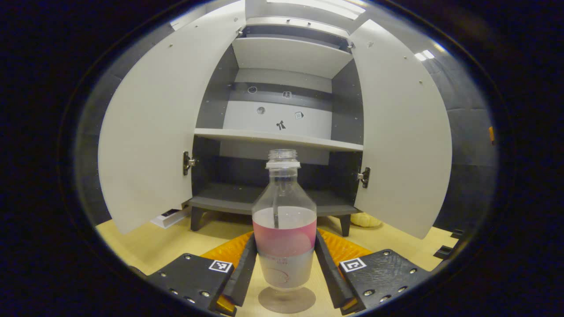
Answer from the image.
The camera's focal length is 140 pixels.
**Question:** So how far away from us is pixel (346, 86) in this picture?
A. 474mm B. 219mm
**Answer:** A. 474mm

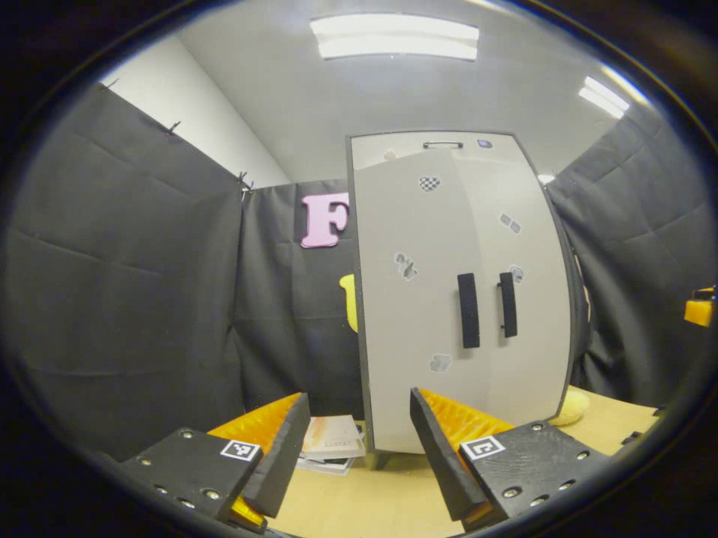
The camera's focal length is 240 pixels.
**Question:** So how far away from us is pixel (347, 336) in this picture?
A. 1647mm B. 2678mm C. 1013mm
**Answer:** C. 1013mm

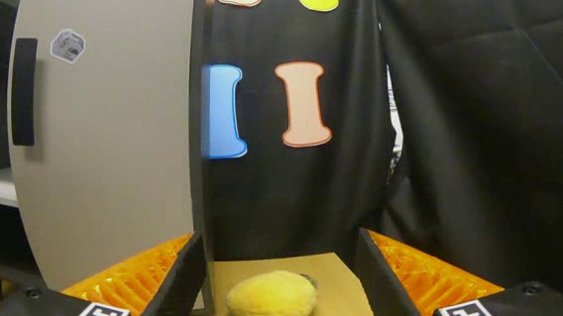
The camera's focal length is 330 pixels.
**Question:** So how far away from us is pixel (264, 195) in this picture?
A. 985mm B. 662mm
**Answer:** A. 985mm

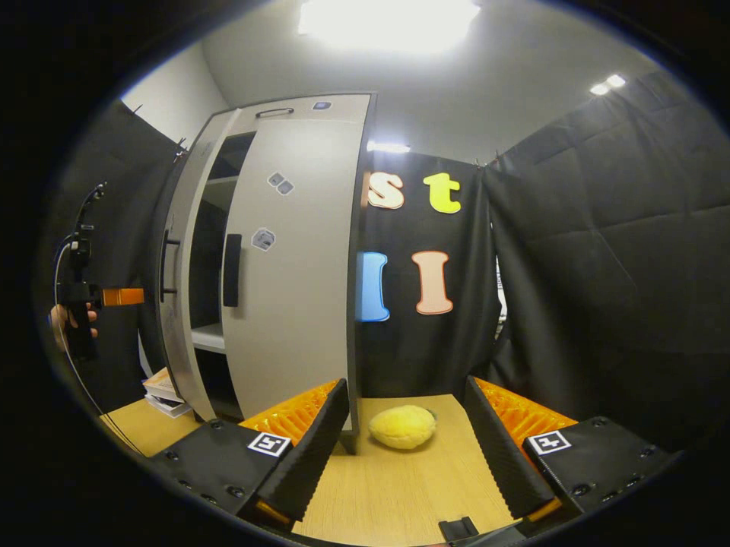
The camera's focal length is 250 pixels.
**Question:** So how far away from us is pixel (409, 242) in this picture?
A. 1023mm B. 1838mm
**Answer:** A. 1023mm

